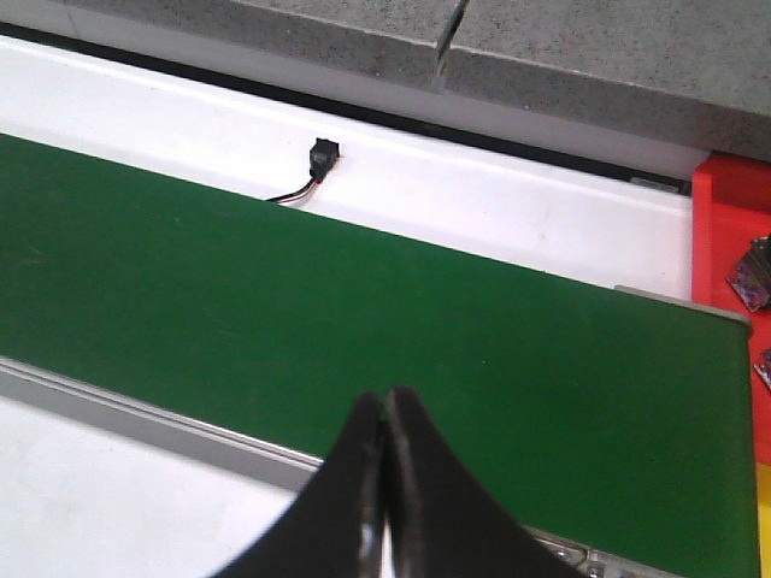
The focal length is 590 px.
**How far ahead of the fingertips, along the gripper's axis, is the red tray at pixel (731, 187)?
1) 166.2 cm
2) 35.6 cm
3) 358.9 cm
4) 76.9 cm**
2)

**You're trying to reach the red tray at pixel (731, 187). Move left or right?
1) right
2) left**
1)

